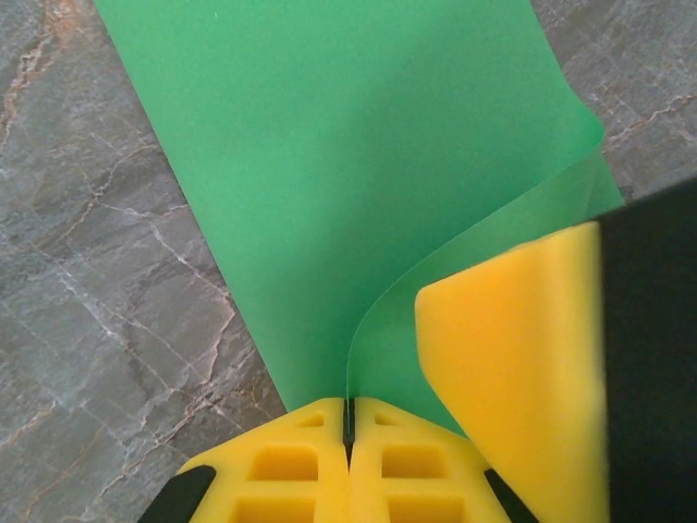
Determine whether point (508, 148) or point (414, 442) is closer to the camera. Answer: point (414, 442)
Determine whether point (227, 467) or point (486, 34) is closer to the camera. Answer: point (227, 467)
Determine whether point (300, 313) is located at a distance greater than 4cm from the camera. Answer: yes
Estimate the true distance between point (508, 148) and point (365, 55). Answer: 4.0cm
